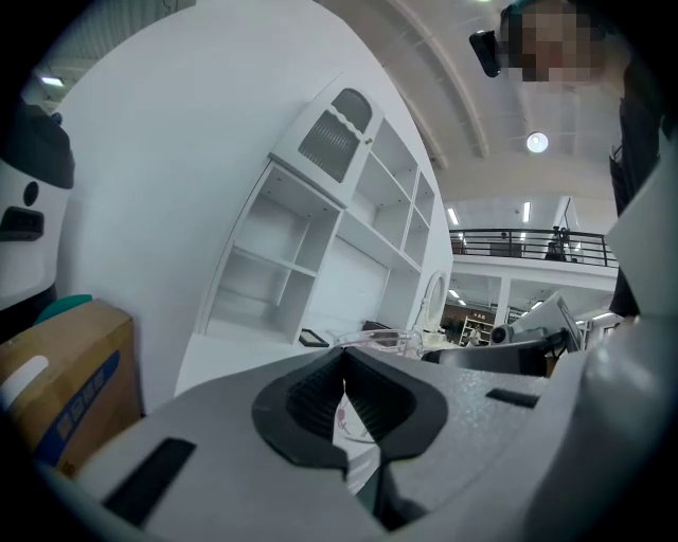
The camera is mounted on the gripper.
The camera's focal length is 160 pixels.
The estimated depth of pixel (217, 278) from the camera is 33.5 centimetres.
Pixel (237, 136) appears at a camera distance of 40.2 centimetres.
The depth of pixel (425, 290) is 162.3 centimetres.
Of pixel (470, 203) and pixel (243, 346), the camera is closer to pixel (243, 346).
